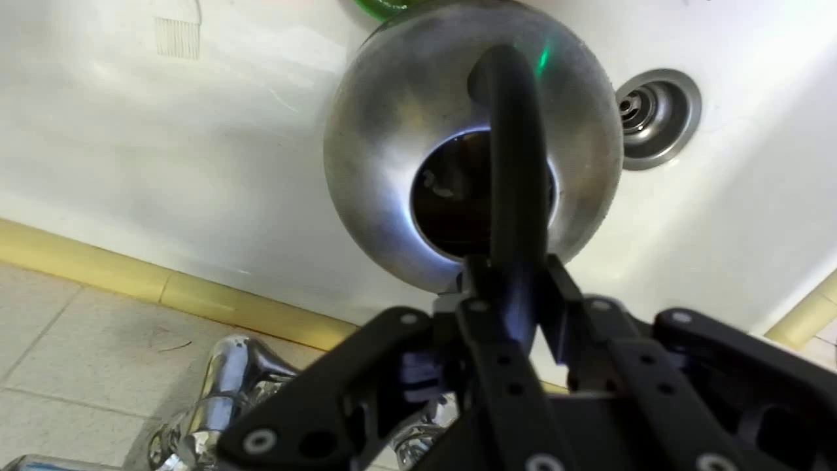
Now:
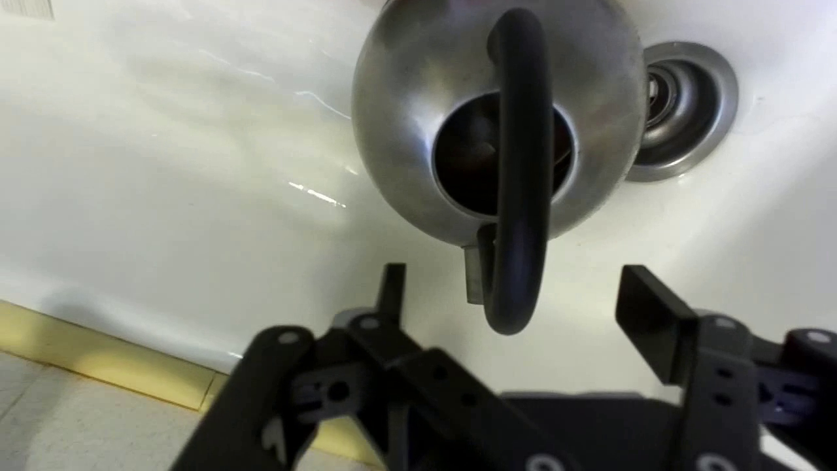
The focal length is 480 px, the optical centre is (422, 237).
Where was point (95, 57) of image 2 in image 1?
[225, 92]
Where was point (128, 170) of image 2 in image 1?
[238, 183]
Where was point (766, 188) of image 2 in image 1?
[724, 168]
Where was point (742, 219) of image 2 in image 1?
[710, 192]
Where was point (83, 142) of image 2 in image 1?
[204, 162]
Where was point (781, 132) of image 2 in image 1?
[731, 128]
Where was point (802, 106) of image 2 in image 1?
[743, 109]
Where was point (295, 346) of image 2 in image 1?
on the gripper
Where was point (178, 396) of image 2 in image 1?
hidden
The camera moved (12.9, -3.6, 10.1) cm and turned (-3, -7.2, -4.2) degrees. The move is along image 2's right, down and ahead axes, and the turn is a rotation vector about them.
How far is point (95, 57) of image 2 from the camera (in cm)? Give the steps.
Match in image 1: (225, 92)
Lens distortion: small
Without the rotation = (225, 92) rotated by (3, 7.2, 4.2) degrees = (301, 59)
Disparity in x = 301 − 95 = 206 px
Pixels from centre = 301 − 422 = -121 px
Depth = (focal length × move right − pixels from centre × move ahead) ÷ disparity = (480 × 12.9 − (-121) × 10.1) ÷ 206 = (6192 − (-1222.1)) ÷ 206 = 7414.1 ÷ 206 = 36.0 cm
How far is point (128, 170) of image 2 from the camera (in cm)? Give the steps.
Match in image 1: (238, 183)
Lens distortion: small
Without the rotation = (238, 183) rotated by (3, 7.2, 4.2) degrees = (308, 149)
Disparity in x = 308 − 128 = 180 px
Pixels from centre = 308 − 422 = -114 px
Depth = (focal length × move right − pixels from centre × move ahead) ÷ disparity = (480 × 12.9 − (-114) × 10.1) ÷ 180 = (6192 − (-1151.4)) ÷ 180 = 7343.4 ÷ 180 = 40.8 cm
